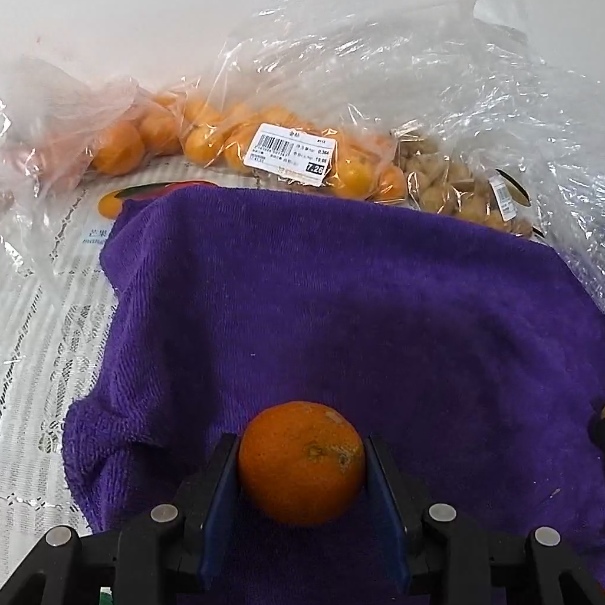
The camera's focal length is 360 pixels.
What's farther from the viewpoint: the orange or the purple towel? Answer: the purple towel
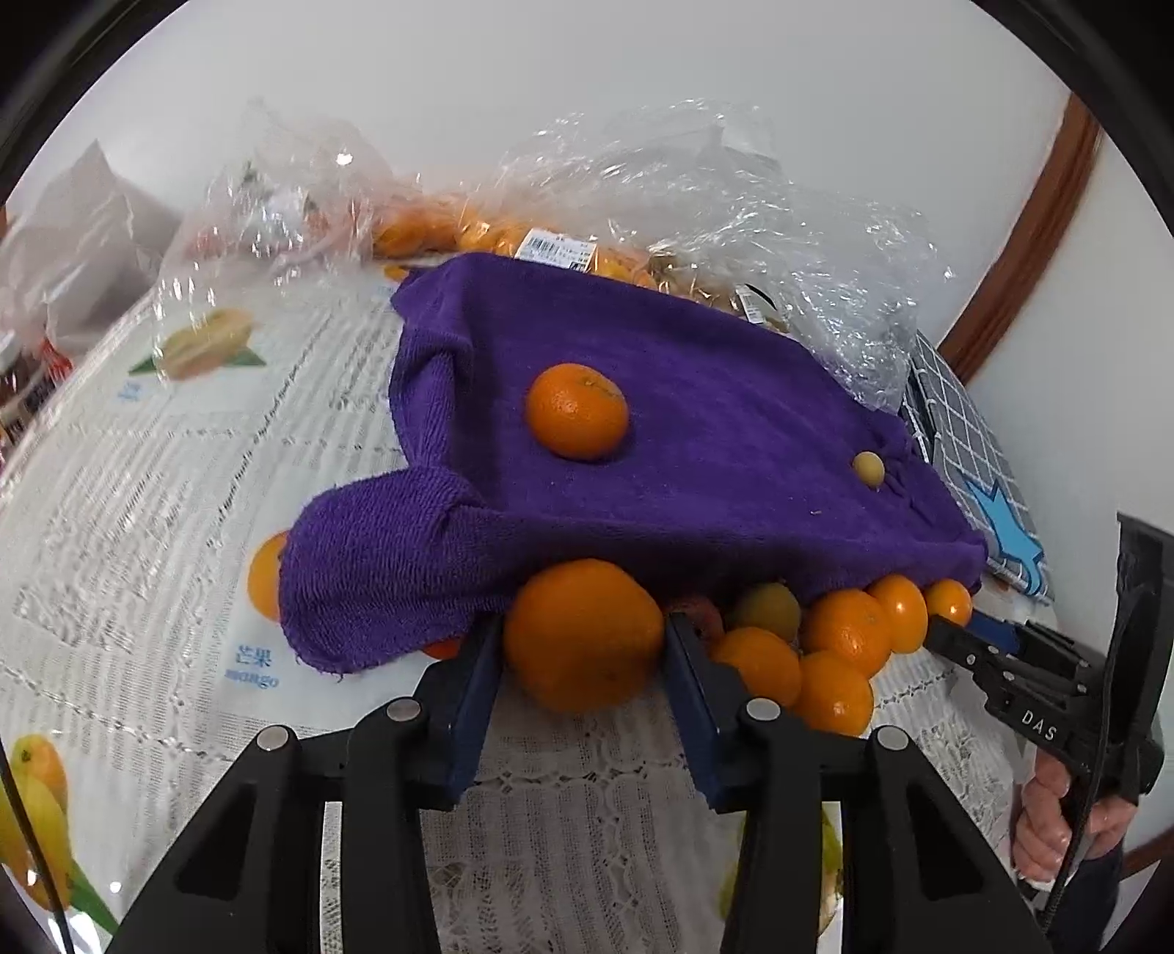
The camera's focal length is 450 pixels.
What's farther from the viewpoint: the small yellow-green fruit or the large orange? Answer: the small yellow-green fruit
